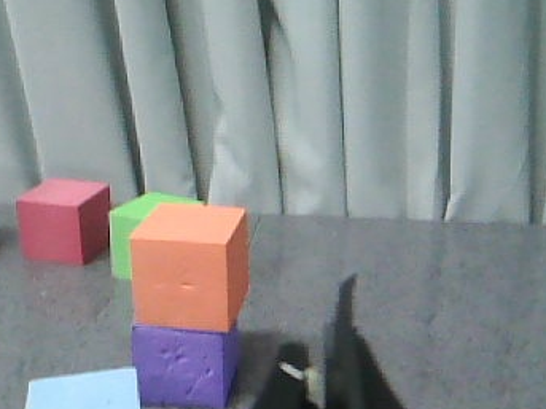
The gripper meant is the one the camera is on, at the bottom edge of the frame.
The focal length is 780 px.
What move do the gripper fingers need, in their own frame, to reach the top blue block near [78, 406]? Reply in plain English.
=> About 12.7 centimeters left, 18.7 centimeters down and 25.3 centimeters forward.
State the distance between the gripper fingertips and the large orange cube near [188, 250]. Reply in plain English.
=> The fingertips are 36.5 centimeters from the large orange cube near [188, 250].
